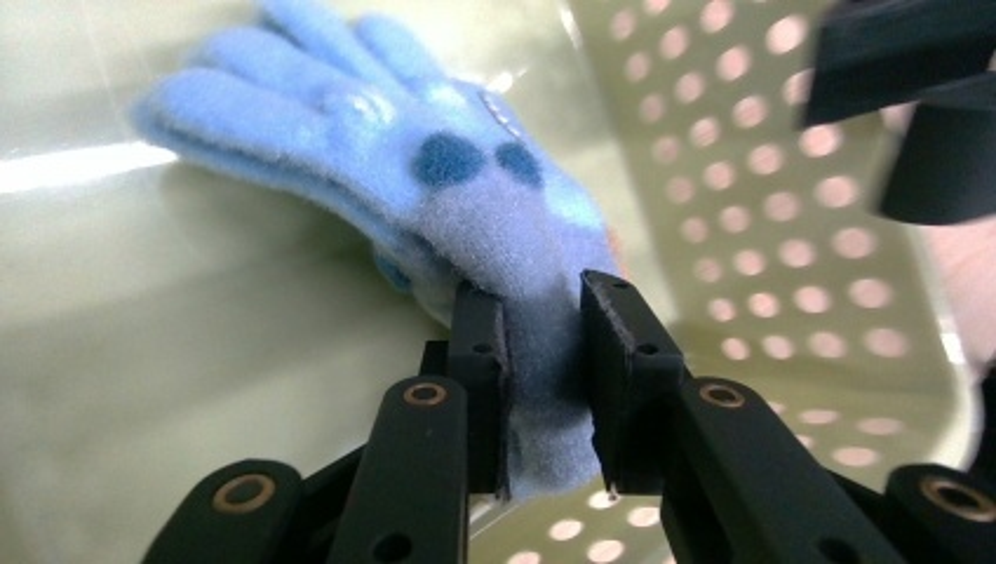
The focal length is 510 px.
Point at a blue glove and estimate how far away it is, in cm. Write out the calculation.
Location: (313, 106)
Edge pixels: (234, 32), (576, 367)
Size in the image = √((576 - 234)² + (367 - 32)²) = 479 px
Physical size ≈ 9.1 cm
Distance from the camera = focal length × physical size / size in the image = 510 × 9.1 / 479 = 9.7 cm
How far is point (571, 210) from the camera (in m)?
0.10
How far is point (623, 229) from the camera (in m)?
0.19
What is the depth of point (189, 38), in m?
0.13
